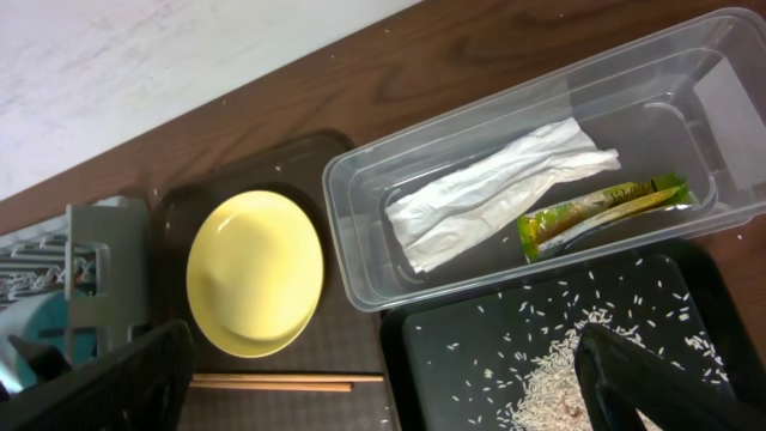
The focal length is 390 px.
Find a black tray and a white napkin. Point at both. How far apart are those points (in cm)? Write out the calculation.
Black tray: pixel (432, 369), depth: about 37.3 cm
White napkin: pixel (445, 217), depth: about 37.5 cm
Offset across the image: about 14.7 cm
Depth offset = 37.5 - 37.3 = 0.2 cm
Total distance = sqrt(offset across the image^2 + depth offset^2) = sqrt(14.7^2 + 0.2^2) = 14.7 cm
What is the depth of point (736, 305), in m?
0.299
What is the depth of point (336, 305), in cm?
41.6
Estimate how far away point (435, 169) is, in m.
0.400
